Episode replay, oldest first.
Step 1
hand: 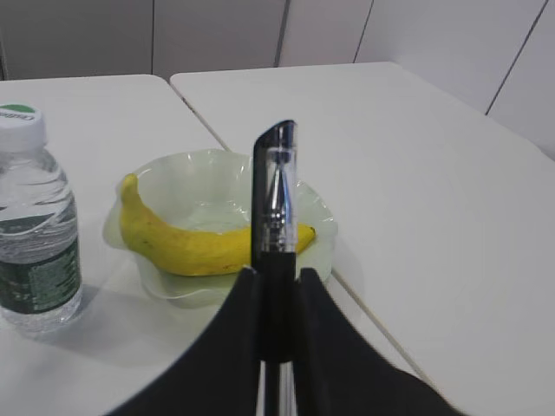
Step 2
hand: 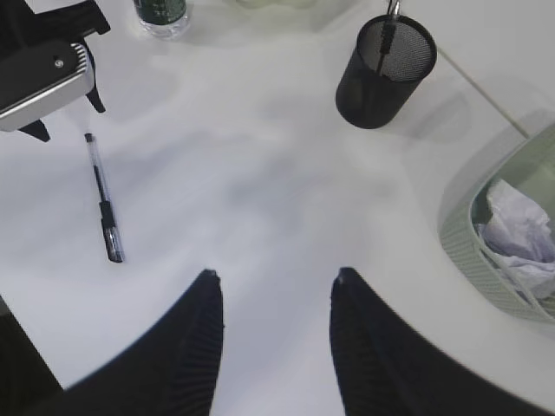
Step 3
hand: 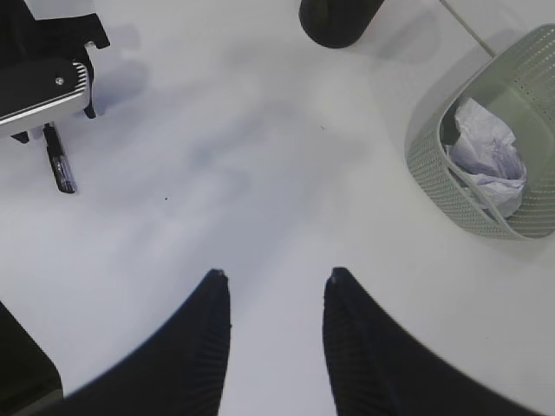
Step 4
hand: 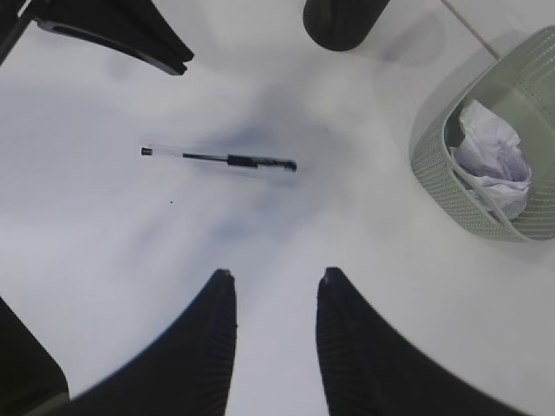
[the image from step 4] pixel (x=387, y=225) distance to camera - 0.455 meters
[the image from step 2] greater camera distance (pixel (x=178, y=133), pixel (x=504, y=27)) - Pixel (x=504, y=27)
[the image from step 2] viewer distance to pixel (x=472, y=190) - 0.429 meters
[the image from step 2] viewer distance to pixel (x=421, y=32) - 0.448 meters
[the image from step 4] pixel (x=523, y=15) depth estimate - 0.540 meters
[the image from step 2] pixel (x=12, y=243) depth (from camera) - 0.439 meters
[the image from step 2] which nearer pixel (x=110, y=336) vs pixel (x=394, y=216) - Pixel (x=110, y=336)
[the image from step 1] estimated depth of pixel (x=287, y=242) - 0.114 meters
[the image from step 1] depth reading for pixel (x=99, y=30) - 1.221 meters
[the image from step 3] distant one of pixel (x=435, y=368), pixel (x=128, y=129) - Pixel (x=128, y=129)
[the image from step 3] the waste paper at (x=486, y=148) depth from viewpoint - 0.439 meters
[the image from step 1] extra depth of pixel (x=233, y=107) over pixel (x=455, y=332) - 0.295 meters
